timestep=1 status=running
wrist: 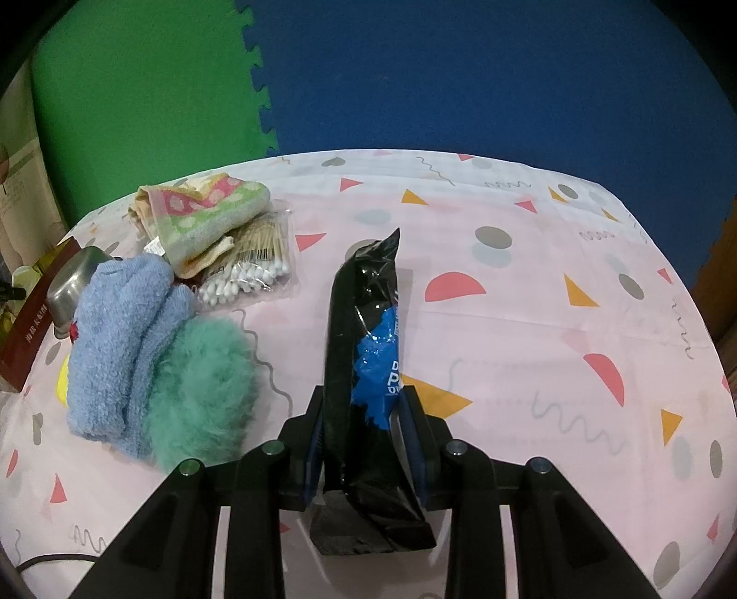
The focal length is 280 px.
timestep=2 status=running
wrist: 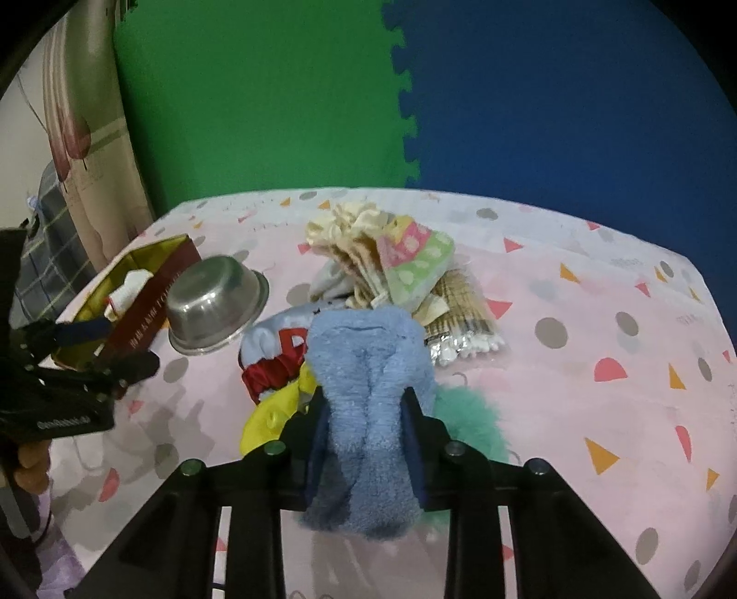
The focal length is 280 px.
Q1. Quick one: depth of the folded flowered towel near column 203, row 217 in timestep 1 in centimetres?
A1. I'd say 17.4 cm.

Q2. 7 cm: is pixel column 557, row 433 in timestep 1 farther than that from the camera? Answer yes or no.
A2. yes

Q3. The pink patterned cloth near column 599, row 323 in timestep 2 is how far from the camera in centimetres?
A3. It's about 19.5 cm away.

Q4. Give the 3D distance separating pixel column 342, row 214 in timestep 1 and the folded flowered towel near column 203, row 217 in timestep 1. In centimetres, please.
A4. About 11.7 cm.

